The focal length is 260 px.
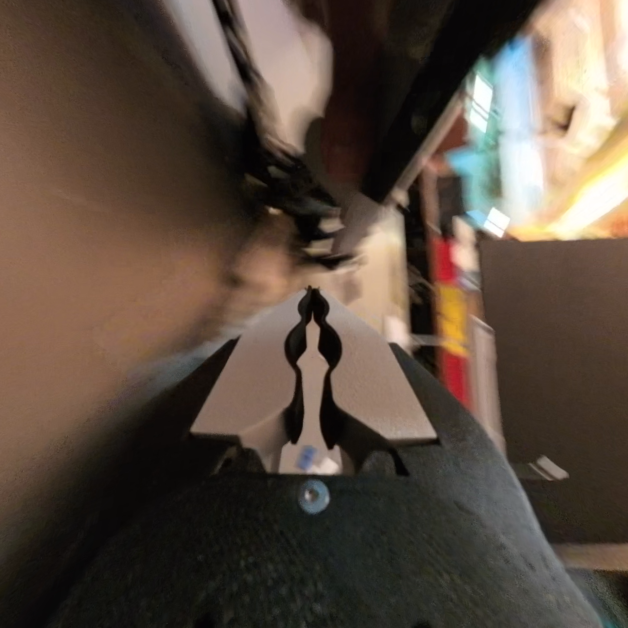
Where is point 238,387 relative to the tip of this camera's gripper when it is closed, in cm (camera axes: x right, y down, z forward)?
(-2.2, 3.6, -7.6)

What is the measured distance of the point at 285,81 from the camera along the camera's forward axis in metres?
0.20

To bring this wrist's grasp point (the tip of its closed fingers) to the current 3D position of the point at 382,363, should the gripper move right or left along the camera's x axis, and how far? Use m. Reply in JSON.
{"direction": "right", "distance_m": 0.022}

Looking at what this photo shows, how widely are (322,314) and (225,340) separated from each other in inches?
2.00

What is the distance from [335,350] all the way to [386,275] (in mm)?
419

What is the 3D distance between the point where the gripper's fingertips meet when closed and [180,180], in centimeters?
8.2

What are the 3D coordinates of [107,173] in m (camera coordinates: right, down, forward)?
(-0.069, -0.047, 0.088)

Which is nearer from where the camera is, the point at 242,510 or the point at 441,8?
the point at 242,510

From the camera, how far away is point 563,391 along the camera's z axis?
385 millimetres

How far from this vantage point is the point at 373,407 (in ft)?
0.23

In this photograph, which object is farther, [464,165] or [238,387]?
[464,165]

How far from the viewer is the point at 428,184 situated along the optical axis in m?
1.66

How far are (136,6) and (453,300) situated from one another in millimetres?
1835

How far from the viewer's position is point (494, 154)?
14.223 ft

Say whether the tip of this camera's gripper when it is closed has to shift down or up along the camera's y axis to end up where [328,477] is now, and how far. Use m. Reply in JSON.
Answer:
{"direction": "down", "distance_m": 0.047}

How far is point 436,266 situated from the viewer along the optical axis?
1732 mm

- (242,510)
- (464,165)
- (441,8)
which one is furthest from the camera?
(464,165)

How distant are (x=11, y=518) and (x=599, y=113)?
590.5 centimetres

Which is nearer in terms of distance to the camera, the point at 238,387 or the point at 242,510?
the point at 242,510

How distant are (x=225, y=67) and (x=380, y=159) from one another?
0.11 metres

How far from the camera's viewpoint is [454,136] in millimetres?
1923

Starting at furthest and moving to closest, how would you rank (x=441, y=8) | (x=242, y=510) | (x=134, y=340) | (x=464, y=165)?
(x=464, y=165) → (x=134, y=340) → (x=441, y=8) → (x=242, y=510)

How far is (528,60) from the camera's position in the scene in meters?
4.17

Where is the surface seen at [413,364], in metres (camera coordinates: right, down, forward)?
(0.032, 0.016, 0.085)

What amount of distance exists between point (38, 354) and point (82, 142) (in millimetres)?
66

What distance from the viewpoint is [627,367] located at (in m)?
0.38

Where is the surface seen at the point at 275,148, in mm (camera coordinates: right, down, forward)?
(-21, -91, 145)
